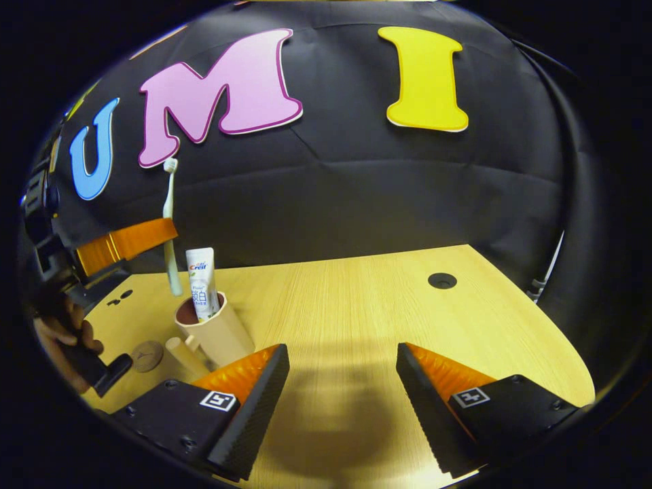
Question: Depth estimate for the surface at x=312, y=403, please. In inches, please. Return JSON.
Answer: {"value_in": 6.9}

Question: What's the depth to the cup at pixel x=216, y=331? In inches, please. Return JSON.
Answer: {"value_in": 8.1}

Question: Which is the more faraway one, the surface at x=206, y=180 or the toothpaste at pixel x=202, y=281? Return JSON.
Answer: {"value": "surface at x=206, y=180"}

Question: Let me know the depth of the surface at x=377, y=102. In inches, please. Return JSON.
Answer: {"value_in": 11.9}

Question: How far from the camera would you say the surface at x=364, y=388 is? In inches, please. Return JSON.
Answer: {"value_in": 7.3}

Question: What is the direct line distance between the cup at pixel x=216, y=331 and the toothpaste at pixel x=202, y=281? In inches, please. Return JSON.
Answer: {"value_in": 2.8}

Question: Measure the straight-line distance from the surface at x=377, y=102 to the surface at x=312, y=403. In inches, please. Return JSON.
Answer: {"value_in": 19.8}

